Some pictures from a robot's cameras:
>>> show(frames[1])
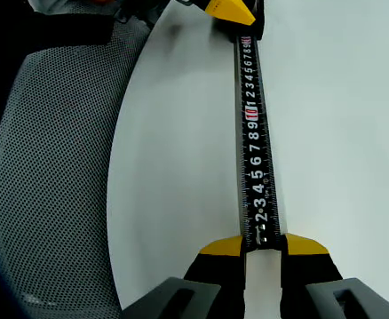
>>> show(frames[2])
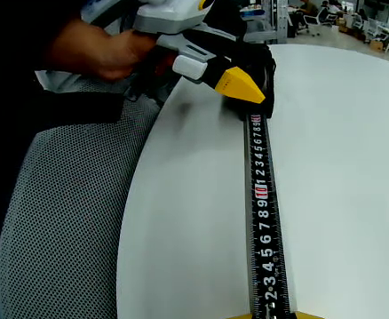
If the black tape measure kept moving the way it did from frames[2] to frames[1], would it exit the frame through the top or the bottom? The top
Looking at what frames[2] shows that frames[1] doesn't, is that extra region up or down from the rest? Up
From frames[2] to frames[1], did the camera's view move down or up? Down
